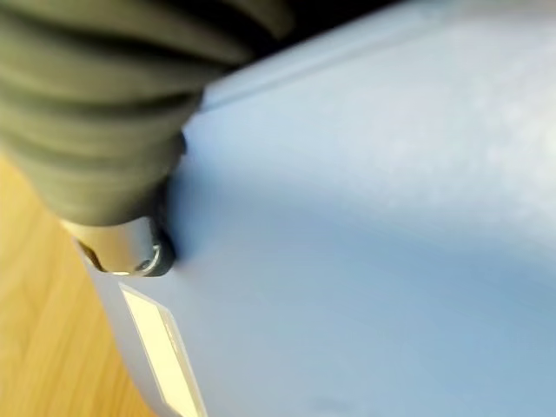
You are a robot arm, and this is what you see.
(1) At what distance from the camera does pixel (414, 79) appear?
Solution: Approx. 49 millimetres
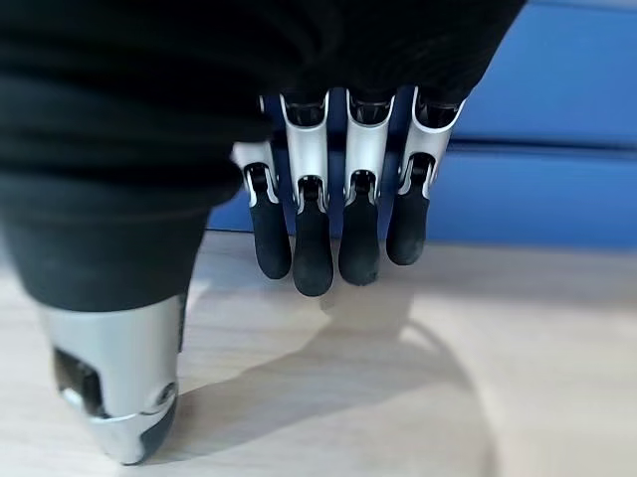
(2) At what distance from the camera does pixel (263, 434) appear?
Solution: Approx. 109 millimetres
